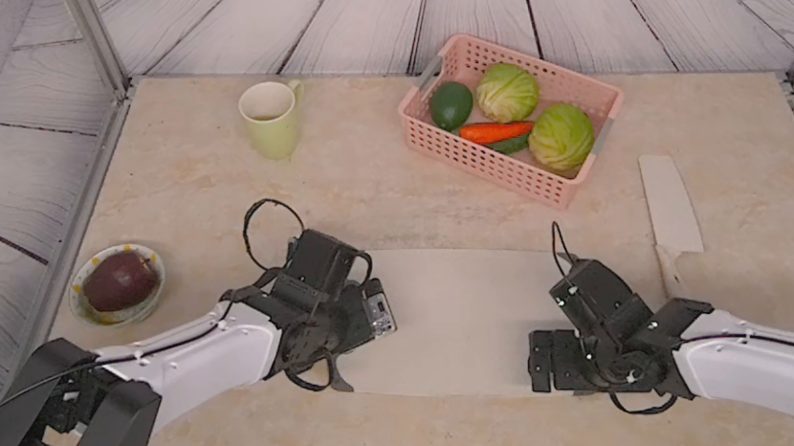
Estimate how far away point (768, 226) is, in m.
1.042
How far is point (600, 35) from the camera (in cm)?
121.3
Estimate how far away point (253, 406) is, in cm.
88.0
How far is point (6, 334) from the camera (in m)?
0.948
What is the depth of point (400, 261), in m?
1.008
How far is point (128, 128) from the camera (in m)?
1.183
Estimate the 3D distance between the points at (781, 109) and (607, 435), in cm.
64.5
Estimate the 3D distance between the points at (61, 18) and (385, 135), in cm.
53.3
